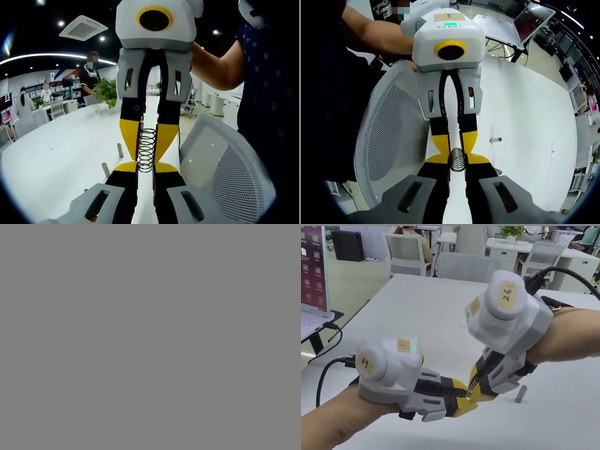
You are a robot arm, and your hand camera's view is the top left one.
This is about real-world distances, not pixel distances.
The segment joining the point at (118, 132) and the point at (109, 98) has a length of 0.395 meters.
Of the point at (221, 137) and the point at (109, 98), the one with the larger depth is the point at (109, 98).
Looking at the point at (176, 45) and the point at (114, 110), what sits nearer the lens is the point at (176, 45).
